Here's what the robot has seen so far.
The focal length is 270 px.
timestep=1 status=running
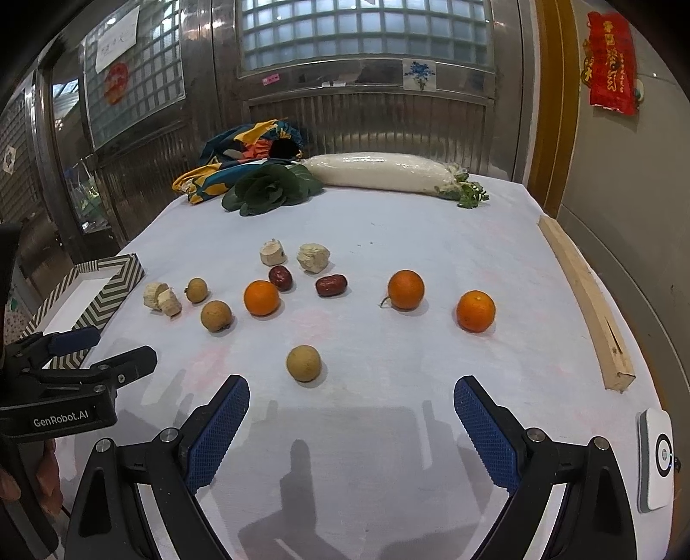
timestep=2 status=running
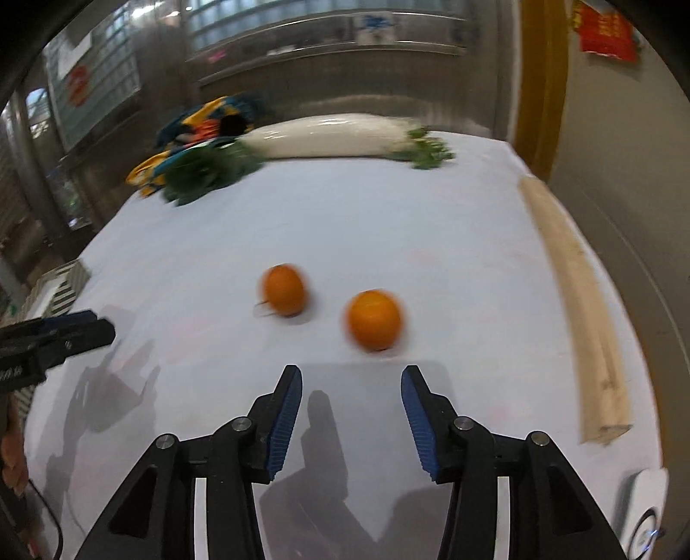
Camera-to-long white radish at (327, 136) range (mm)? Estimated at 331 millimeters.
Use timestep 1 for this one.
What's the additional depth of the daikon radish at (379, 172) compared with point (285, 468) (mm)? 280 millimeters.
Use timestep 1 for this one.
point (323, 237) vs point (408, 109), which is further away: Point (408, 109) is more distant.
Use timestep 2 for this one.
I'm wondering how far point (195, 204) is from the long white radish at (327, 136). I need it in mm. That's roughly 218 millimeters.
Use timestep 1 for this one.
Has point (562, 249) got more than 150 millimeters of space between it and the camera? Yep
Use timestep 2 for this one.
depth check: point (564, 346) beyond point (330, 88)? Nope
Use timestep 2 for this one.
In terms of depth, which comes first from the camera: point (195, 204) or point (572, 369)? Point (572, 369), I think.
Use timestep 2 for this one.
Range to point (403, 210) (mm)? Looks like 247 millimeters.
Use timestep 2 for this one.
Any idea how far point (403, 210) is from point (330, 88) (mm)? About 435 millimeters.
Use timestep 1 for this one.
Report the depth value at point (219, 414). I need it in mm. It's roughly 81 millimeters from the lens.
